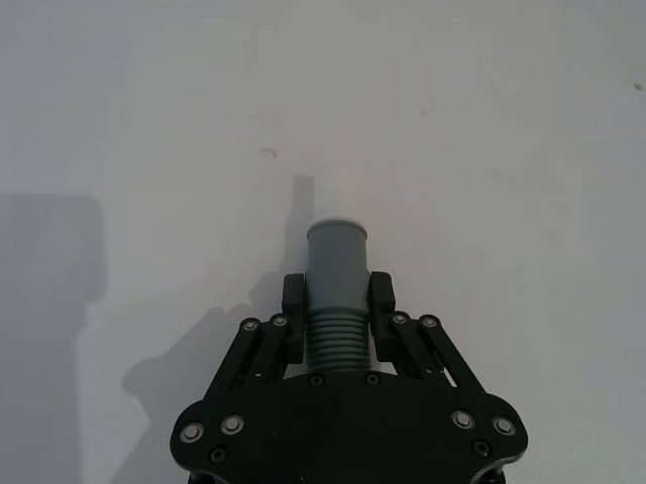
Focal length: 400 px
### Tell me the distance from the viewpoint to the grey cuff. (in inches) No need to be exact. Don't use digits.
Six inches.

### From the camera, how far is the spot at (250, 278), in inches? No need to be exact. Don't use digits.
Seven inches.

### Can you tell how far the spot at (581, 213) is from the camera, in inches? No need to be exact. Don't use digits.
Nine inches.

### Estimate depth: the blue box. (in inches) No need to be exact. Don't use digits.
Not in the image.

